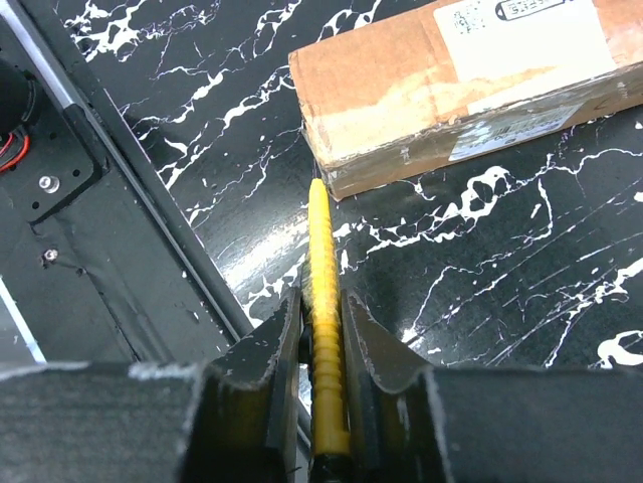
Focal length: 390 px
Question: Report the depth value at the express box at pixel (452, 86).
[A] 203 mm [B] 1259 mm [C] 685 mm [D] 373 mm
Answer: [A]

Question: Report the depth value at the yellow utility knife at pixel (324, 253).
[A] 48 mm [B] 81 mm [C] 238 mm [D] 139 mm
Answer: [D]

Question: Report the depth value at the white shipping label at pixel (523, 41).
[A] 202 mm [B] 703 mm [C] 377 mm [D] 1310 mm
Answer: [A]

